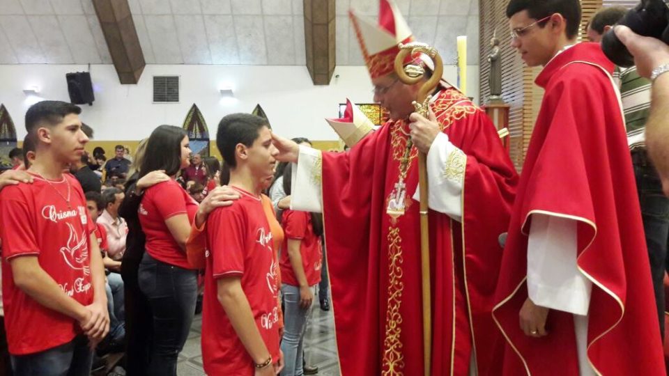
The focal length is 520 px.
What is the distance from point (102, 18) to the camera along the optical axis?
9.44 m

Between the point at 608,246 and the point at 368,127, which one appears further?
the point at 368,127

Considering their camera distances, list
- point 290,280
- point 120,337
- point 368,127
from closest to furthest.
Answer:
point 368,127
point 290,280
point 120,337

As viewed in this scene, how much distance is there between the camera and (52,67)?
10.8 metres

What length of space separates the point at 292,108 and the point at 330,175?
8.83 meters

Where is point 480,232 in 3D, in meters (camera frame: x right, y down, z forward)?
(0.48, 0.15, 1.72)

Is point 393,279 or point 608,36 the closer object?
point 608,36

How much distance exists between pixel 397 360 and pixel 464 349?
0.84ft

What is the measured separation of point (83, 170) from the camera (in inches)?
178

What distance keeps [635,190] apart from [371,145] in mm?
999

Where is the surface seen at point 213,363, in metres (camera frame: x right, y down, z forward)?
(-0.41, 0.60, 1.79)

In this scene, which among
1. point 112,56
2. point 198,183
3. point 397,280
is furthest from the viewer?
point 112,56

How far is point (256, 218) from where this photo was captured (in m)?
1.84

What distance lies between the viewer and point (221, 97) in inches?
425

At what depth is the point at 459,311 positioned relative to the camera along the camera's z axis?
175 cm

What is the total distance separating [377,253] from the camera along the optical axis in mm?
1971

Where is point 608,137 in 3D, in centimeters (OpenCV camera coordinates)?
(75, -14, 143)

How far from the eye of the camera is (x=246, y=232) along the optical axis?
1800mm

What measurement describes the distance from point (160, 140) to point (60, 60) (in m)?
9.55

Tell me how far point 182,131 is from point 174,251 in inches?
24.7

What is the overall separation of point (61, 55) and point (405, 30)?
1072cm

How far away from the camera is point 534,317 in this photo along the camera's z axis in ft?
4.74

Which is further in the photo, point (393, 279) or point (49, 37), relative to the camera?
point (49, 37)
